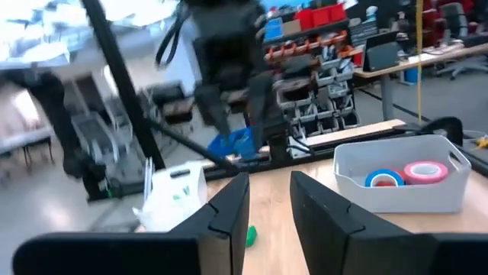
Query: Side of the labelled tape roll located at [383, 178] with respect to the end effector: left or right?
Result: right
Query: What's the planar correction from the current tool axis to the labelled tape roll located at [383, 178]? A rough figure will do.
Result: right by 0.24 metres, down by 0.16 metres
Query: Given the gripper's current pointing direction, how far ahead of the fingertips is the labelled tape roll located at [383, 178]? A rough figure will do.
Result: 0.29 metres
